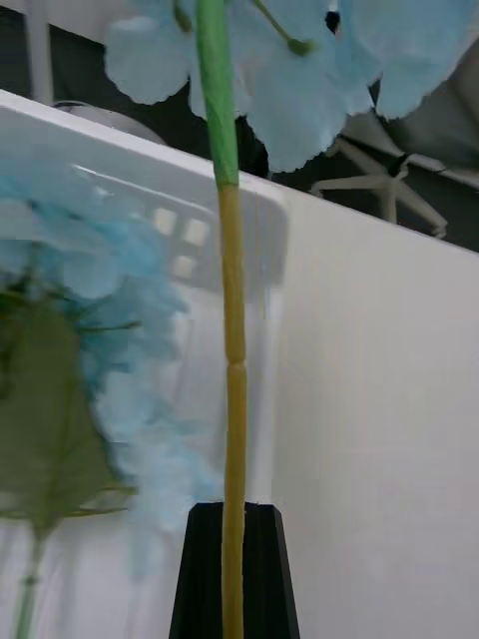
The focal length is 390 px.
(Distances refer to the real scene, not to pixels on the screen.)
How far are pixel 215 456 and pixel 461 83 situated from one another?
177.2 cm

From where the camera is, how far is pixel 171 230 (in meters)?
0.298

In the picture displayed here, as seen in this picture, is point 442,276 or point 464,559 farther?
point 442,276

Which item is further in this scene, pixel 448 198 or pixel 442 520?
pixel 448 198

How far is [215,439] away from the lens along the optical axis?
0.290 metres

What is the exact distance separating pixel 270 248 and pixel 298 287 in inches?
4.28

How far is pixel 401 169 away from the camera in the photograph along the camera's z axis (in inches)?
66.92

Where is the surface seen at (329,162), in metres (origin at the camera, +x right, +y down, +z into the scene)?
(0.435, -0.742, 1.836)

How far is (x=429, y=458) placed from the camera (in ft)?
1.157

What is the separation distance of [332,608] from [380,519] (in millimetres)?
76

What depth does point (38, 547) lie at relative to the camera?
0.720 feet

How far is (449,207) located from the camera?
1960 mm

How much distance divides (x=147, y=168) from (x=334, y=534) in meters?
0.298

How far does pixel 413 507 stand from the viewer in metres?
0.324

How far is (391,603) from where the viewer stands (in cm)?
28.1

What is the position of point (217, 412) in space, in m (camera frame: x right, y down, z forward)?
(-0.016, 0.071, 0.300)

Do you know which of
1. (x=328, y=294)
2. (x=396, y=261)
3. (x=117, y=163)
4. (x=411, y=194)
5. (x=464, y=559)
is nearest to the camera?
(x=117, y=163)

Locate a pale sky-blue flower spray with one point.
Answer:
[300, 60]
